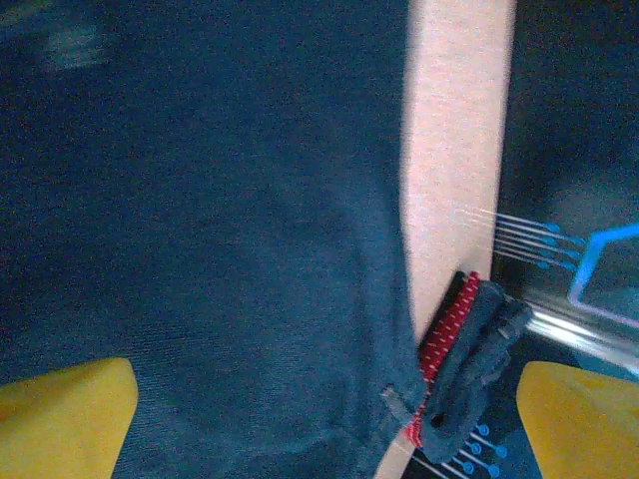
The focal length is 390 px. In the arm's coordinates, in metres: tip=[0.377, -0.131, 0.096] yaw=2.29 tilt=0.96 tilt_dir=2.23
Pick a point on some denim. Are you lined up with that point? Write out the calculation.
Denim: pixel (477, 358)
Going straight down, the gripper lands at: (133, 269)
Error right in the picture ~ 0.336 m
Error up in the picture ~ -0.290 m
Picture right, in the arm's axes = (cos(yaw), sin(yaw)) = (cos(2.29), sin(2.29)) = (-0.659, 0.752)
Picture up, in the arm's axes = (-sin(yaw), cos(yaw)) = (-0.752, -0.659)
Move = error right * picture right + error up * picture up = 0.336 * (-0.659, 0.752) + (-0.290) * (-0.752, -0.659) = (-0.003, 0.444) m
Goal = tip + move = (0.377, -0.131) + (-0.003, 0.444) = (0.374, 0.313) m
Length of the move = sqrt((-0.003)**2 + 0.444**2) = 0.444 m
Lined up (within 0.02 m)? 0.444 >= 0.02, so no
